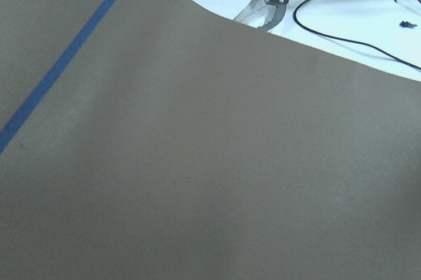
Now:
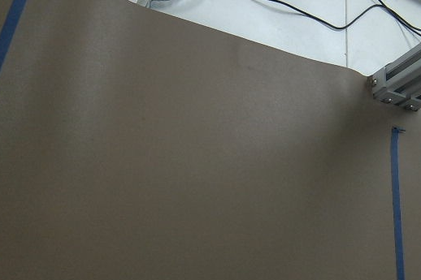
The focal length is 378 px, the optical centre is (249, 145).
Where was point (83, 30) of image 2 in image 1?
[159, 30]
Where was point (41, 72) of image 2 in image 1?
[111, 60]
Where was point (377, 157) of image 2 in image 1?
out of view
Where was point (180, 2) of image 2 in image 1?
hidden
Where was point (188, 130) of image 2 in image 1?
[254, 129]
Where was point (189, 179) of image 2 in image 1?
[248, 181]
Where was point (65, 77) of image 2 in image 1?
[133, 67]
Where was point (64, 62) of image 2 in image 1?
[135, 55]
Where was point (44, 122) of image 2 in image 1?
[103, 103]
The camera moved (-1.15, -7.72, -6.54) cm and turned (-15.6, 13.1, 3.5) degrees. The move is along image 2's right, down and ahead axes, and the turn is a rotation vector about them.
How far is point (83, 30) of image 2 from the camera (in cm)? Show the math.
Same point in image 1: (159, 30)
Lens distortion: small
Corrected for the turn = (159, 30) rotated by (15.6, -13.1, -3.5) degrees = (27, -105)
Shift in y = -105 - 30 = -135 px
Pixels from centre = -105 - 145 = -250 px
Depth = (focal length · move down - pixels from centre · move ahead) / shift = (378 · (-7.72) - (-250) · (-6.54)) / (-135) = (-2918.16 - 1635) / (-135) = -4553.16 / (-135) = 33.7 cm
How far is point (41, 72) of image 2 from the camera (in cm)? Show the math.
Same point in image 1: (111, 60)
Lens distortion: small
Corrected for the turn = (111, 60) rotated by (15.6, -13.1, -3.5) degrees = (-32, -65)
Shift in y = -65 - 72 = -137 px
Pixels from centre = -65 - 145 = -210 px
Depth = (focal length · move down - pixels from centre · move ahead) / shift = (378 · (-7.72) - (-210) · (-6.54)) / (-137) = (-2918.16 - 1373.4) / (-137) = -4291.56 / (-137) = 31.3 cm
